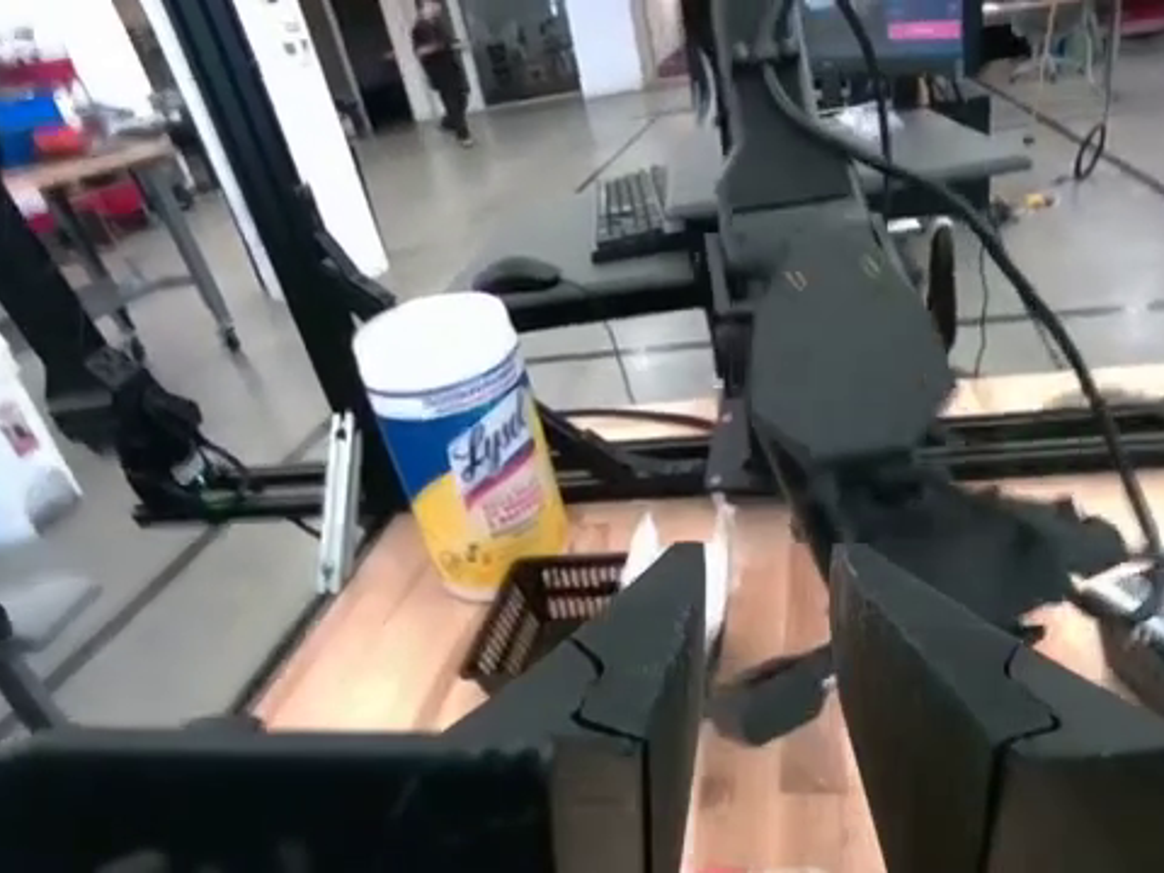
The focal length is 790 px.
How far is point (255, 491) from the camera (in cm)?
78.7
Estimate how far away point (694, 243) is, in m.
1.02
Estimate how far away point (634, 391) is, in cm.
262.6
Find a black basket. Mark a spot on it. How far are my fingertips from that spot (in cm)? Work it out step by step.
Where the fingertips would meet: pixel (770, 572), depth ~ 10.9 cm
Black basket: pixel (556, 595), depth ~ 55.3 cm
Ahead = object depth - fingertip depth = 55.3 - 10.9 = 44.4 cm
Right of the fingertips ~ -10.7 cm
Down from the fingertips ~ 9.2 cm
Distance = sqrt(ahead**2 + right**2 + down**2) = sqrt(44.4**2 + (-10.7)**2 + 9.2**2) = 46.6 cm
